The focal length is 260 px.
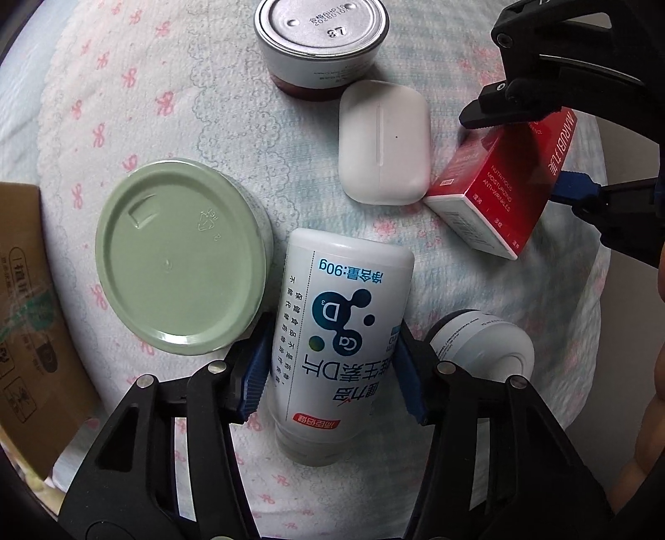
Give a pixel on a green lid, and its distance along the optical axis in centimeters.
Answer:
(181,258), 7.2 centimeters

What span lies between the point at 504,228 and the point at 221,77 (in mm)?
146

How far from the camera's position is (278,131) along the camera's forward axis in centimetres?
10.5

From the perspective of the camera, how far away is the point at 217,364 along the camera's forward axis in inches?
2.99

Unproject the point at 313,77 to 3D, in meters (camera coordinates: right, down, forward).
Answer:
(-0.007, -0.069, 0.083)

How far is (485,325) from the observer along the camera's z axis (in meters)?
0.10

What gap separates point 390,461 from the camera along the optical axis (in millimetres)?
130

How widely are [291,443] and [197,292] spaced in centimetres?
7.4

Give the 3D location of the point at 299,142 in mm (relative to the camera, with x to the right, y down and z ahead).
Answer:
(-14, -50, 107)

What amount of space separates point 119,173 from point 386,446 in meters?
0.22

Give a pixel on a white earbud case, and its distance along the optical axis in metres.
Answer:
(382, 141), 0.097 metres

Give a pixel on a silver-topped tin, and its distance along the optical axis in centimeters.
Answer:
(320, 42), 6.8 centimeters

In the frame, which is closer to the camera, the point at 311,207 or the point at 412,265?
the point at 412,265

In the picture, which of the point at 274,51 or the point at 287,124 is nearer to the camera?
the point at 274,51

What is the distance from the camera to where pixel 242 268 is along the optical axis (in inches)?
2.96

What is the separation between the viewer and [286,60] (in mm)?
73

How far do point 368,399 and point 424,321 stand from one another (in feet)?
0.19

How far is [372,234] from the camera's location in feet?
0.38

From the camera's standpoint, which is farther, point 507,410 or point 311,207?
point 311,207

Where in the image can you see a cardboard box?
[29,316]

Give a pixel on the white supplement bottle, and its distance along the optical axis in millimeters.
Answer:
(338, 345), 77 millimeters

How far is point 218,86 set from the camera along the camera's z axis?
9.6 centimetres
